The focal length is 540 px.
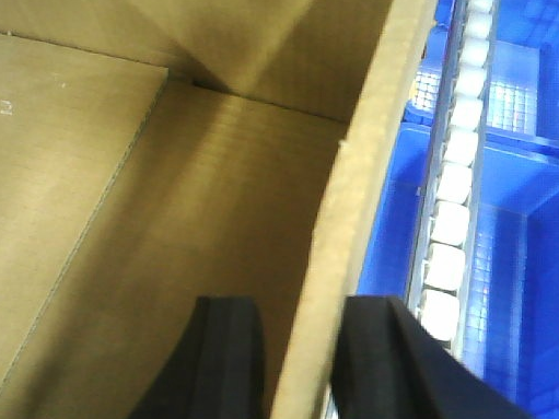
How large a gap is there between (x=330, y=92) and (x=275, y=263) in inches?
4.16

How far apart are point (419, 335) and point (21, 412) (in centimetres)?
24.0

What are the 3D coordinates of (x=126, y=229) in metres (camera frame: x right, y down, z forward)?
(-0.085, 0.011, 0.304)

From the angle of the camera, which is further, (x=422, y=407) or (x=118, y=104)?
(x=118, y=104)

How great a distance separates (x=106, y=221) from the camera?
1.006ft

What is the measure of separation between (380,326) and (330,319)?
11 millimetres

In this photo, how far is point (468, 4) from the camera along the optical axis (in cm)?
51.8

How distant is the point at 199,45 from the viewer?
310 millimetres

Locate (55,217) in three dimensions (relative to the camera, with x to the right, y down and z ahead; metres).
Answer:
(-0.126, 0.004, 0.307)

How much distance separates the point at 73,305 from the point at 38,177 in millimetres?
83

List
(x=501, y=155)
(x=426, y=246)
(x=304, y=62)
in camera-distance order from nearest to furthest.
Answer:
(x=304, y=62) → (x=426, y=246) → (x=501, y=155)

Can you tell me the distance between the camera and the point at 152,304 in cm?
28.4

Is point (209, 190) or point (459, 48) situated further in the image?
point (459, 48)

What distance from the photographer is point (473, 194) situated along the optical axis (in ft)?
1.37

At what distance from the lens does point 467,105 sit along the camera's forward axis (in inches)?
18.09

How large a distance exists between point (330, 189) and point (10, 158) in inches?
10.99

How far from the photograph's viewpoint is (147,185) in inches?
12.43

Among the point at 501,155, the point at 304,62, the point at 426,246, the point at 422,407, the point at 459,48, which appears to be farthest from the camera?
the point at 501,155

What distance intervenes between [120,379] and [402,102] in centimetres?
21.7

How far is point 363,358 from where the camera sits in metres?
0.10

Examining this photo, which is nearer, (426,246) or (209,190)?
(209,190)

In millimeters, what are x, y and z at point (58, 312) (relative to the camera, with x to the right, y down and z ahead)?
(-115, 54, 289)

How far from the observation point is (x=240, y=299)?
10.9cm
